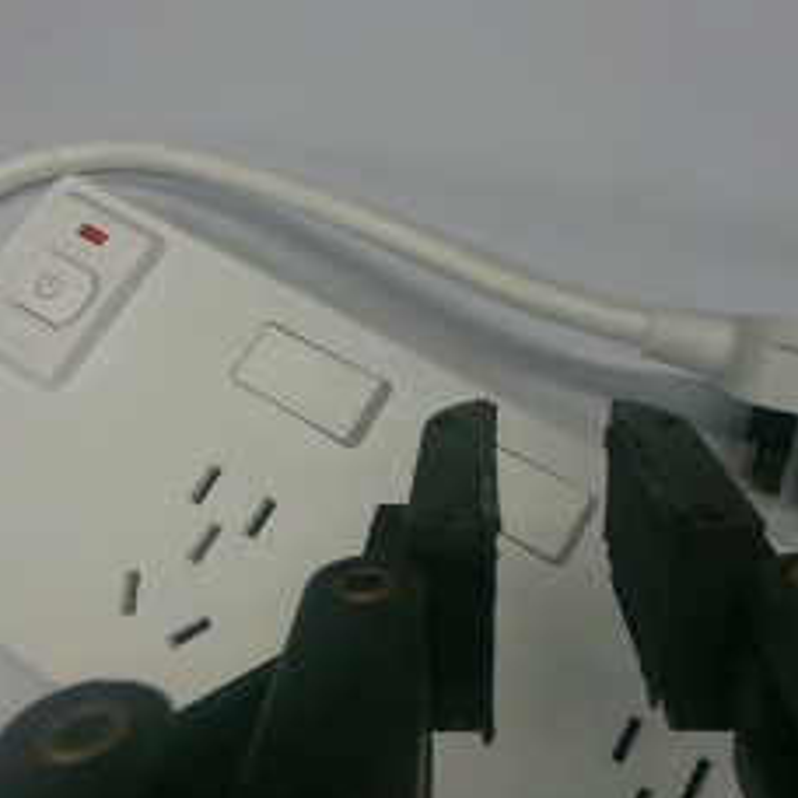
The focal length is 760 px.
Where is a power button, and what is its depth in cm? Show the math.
Pixel: (50, 288)
Endpoints: (34, 312), (69, 259)
Apparent span = √((69 − 34)² + (312 − 259)²) = 64 px
True span ≈ 1.3 cm
Distance = focal length × true span ÷ apparent span = 760 × 1.3 ÷ 64 = 15.4 cm
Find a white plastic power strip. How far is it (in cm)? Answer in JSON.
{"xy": [127, 453], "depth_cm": 14.6}
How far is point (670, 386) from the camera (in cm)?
16.8
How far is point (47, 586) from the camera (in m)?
0.140
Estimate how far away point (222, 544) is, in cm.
13.9
